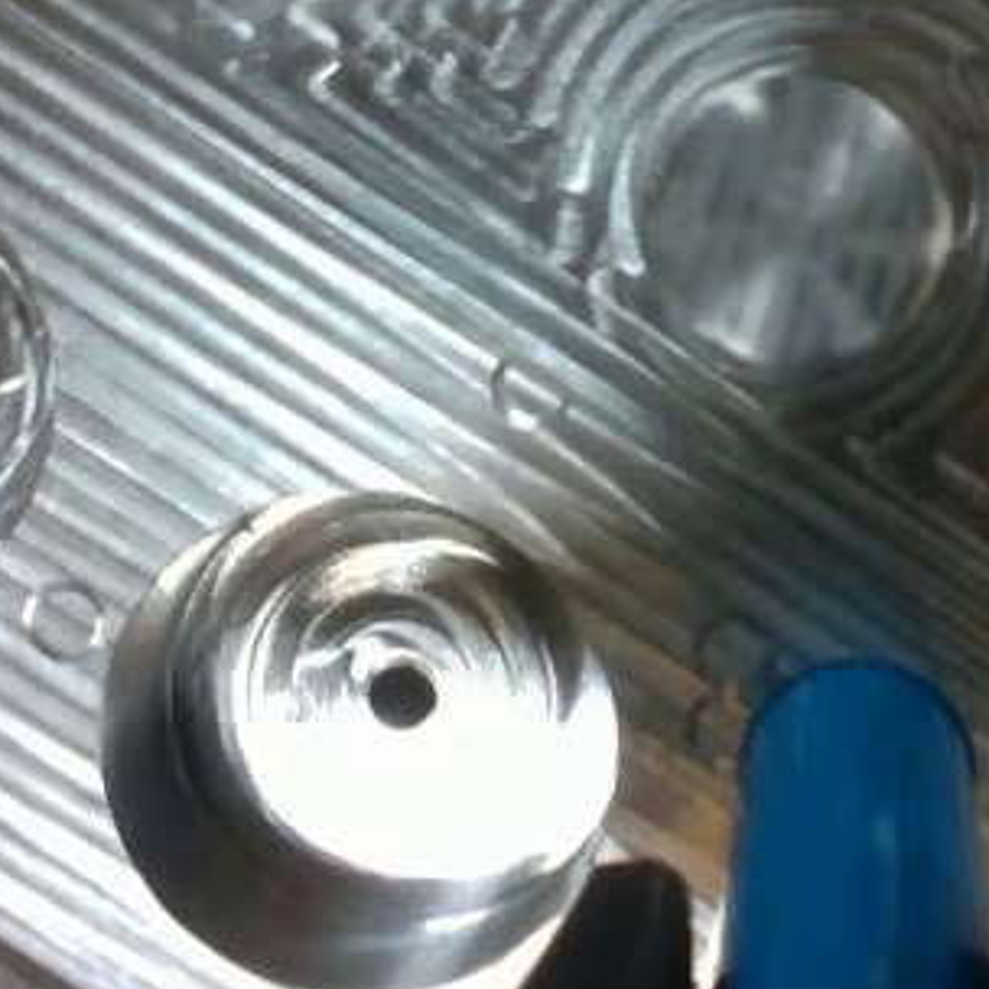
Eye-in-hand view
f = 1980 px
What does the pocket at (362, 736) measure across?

Maybe 4.1 cm.

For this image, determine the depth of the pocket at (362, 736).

It's 16.0 cm away.

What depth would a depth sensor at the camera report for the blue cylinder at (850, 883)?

Roughly 11.5 cm.

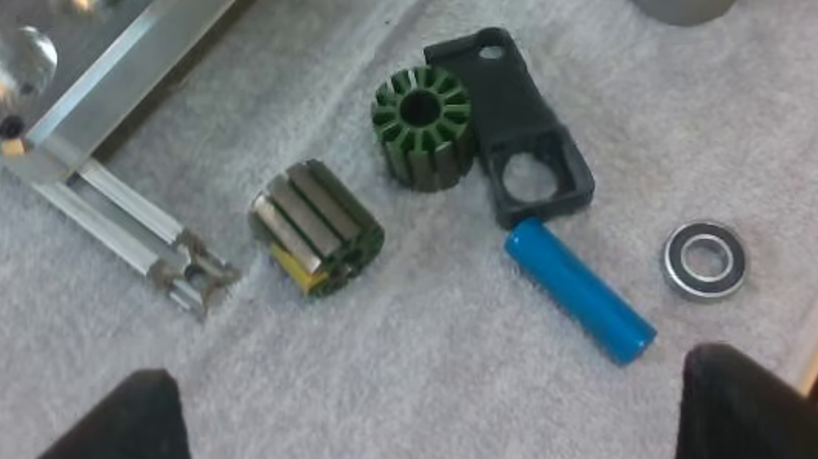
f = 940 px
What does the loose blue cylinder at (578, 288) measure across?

Maybe 1.8 cm.

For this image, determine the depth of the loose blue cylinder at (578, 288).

It's 35.9 cm away.

